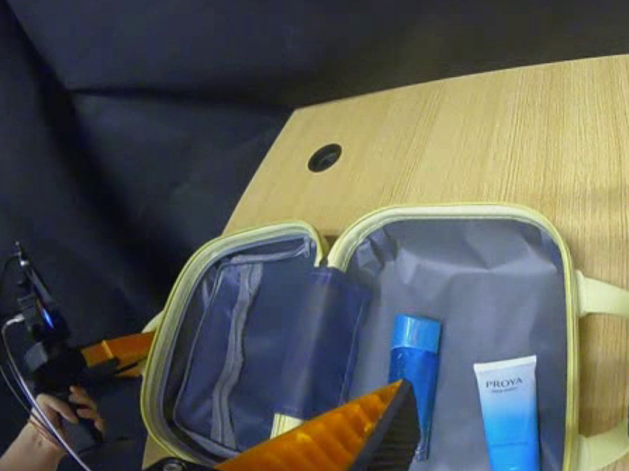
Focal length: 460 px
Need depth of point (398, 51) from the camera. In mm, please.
Its depth is about 516 mm.
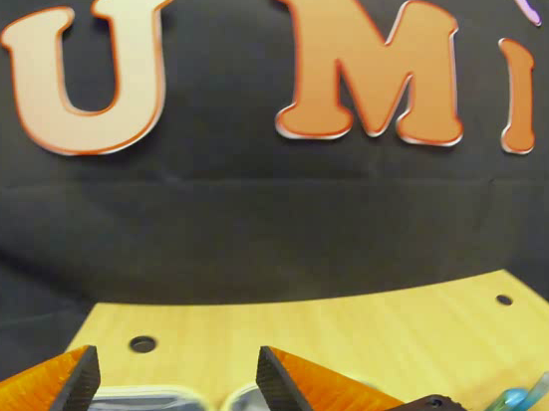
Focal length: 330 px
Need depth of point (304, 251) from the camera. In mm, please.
Its depth is about 619 mm.
